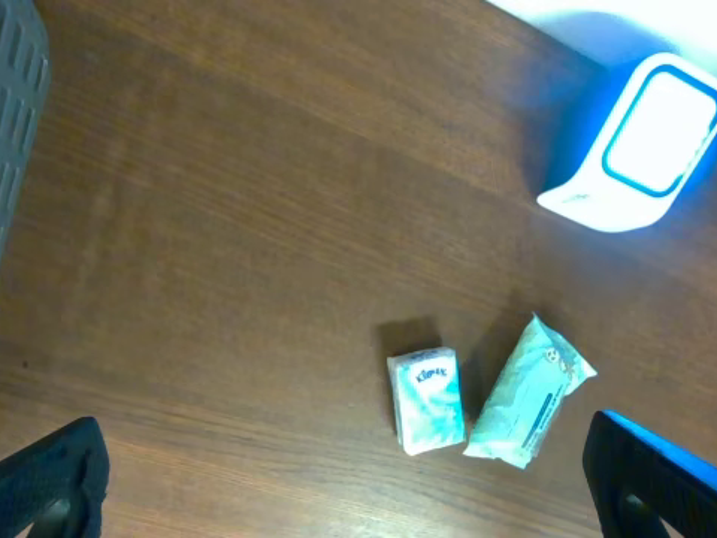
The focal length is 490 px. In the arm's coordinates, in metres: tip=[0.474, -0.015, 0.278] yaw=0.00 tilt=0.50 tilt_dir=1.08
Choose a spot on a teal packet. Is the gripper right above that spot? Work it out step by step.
Teal packet: at (545, 372)
Where the gripper would land: (255, 305)
Gap right in the image: about 0.233 m
Gap up in the image: about -0.056 m
Image right, in the arm's axes = (cos(yaw), sin(yaw)) = (cos(0.00), sin(0.00)) = (1.000, 0.000)
Image up, in the arm's axes = (-sin(yaw), cos(yaw)) = (0.000, 1.000)
Move = gap right * image right + gap up * image up = 0.233 * (1.000, 0.000) + (-0.056) * (0.000, 1.000) = (0.233, -0.056) m
Goal = tip + move = (0.474, -0.015) + (0.233, -0.056) = (0.707, -0.071) m
Length of the move = sqrt(0.233^2 + (-0.056)^2) = 0.240 m
Lined up (within 0.02 m)? 0.240 >= 0.02, so no
